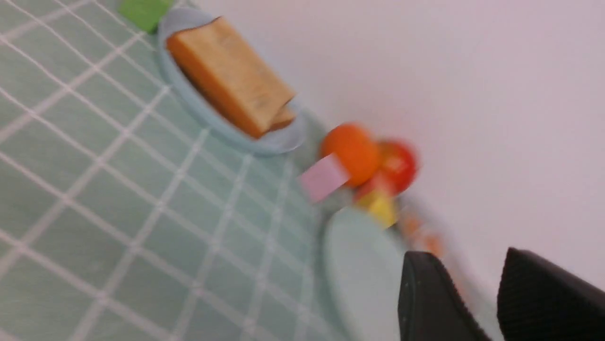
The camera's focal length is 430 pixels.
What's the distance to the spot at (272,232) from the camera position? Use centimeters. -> 38.9 centimeters
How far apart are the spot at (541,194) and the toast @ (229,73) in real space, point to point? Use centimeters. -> 47.6 centimeters
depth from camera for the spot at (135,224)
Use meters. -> 0.281 meters
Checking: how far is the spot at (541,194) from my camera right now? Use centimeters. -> 61.5 centimeters
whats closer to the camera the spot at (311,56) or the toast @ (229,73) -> The toast @ (229,73)
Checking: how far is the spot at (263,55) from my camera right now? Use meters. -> 0.549 meters
